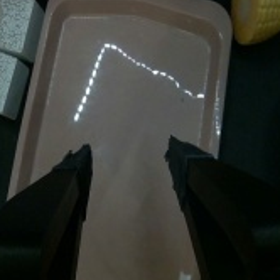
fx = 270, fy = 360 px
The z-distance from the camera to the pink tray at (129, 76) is 23 centimetres.
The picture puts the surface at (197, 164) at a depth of 11 centimetres.
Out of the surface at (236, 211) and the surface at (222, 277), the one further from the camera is the surface at (222, 277).
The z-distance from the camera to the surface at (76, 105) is 23 centimetres.
